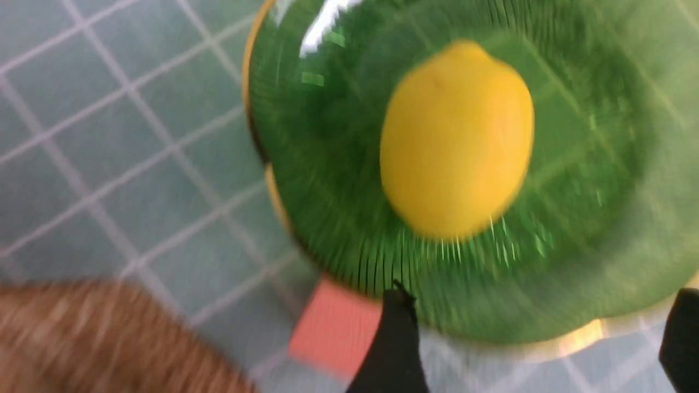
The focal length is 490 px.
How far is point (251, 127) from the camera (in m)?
0.225
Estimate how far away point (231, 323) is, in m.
0.248
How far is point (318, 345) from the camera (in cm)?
21.9
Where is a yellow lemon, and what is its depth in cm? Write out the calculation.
Location: (457, 134)
Opposite edges: (384, 124), (529, 156)
Size in the image = sqrt((529 - 384)^2 + (156 - 124)^2) = 148 px
Real size: about 6.2 cm
Distance from the camera = focal length * real size / size in the image = 490 * 6.2 / 148 = 20.5 cm
